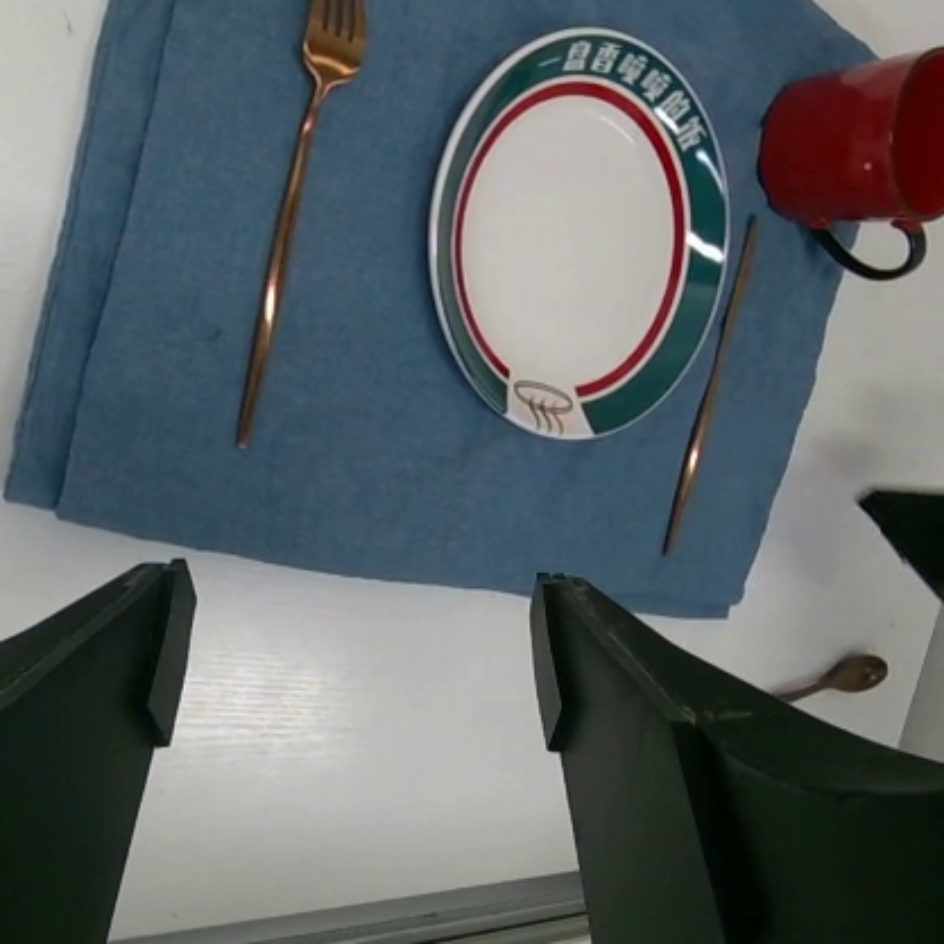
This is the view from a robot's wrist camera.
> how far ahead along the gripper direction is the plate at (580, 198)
0.326 meters
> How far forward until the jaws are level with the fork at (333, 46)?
0.291 meters
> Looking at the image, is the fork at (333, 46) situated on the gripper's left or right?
Left
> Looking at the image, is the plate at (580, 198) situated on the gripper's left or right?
Right
